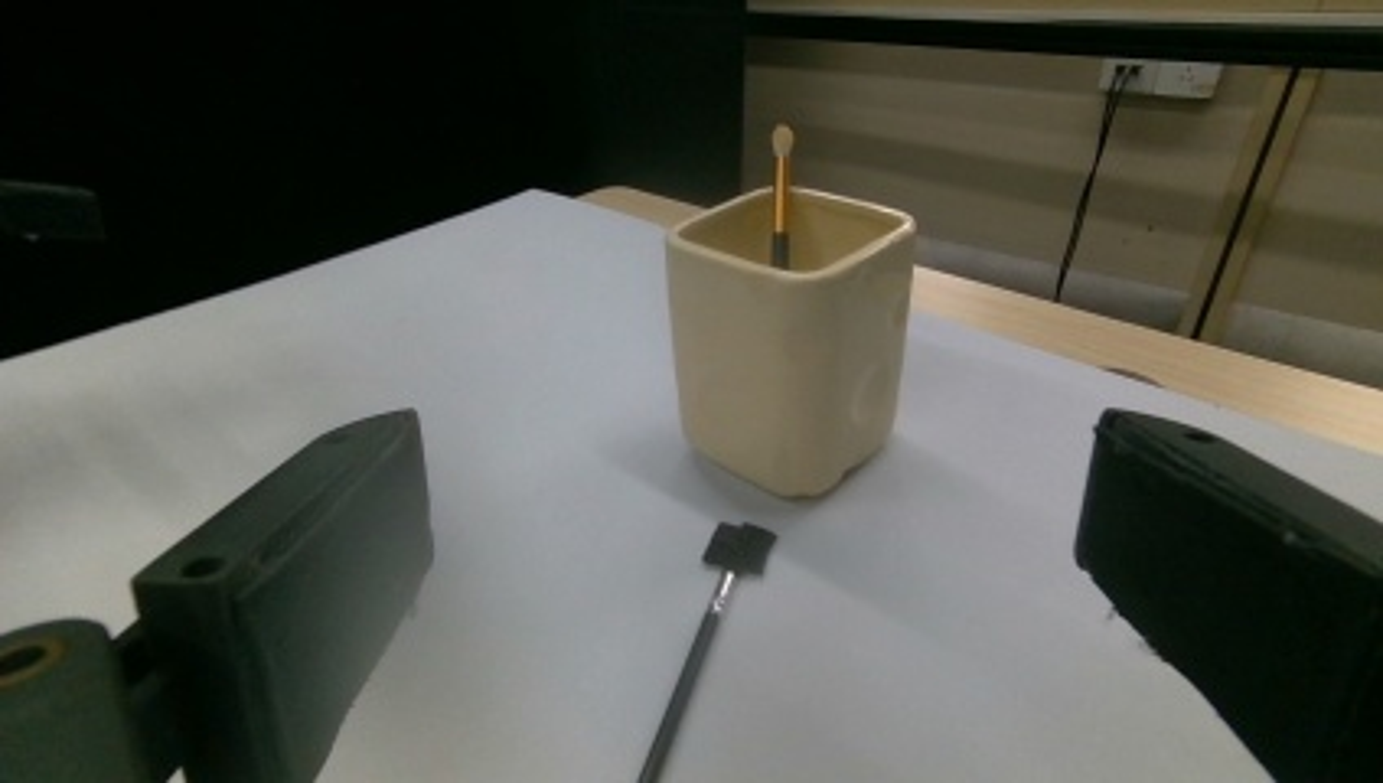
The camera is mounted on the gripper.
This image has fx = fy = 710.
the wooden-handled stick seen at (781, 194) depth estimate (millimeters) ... 320
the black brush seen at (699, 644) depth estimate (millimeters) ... 251
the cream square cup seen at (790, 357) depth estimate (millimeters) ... 264
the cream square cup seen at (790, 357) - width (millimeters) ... 96
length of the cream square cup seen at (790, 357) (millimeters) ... 135
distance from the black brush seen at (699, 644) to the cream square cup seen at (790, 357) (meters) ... 0.109
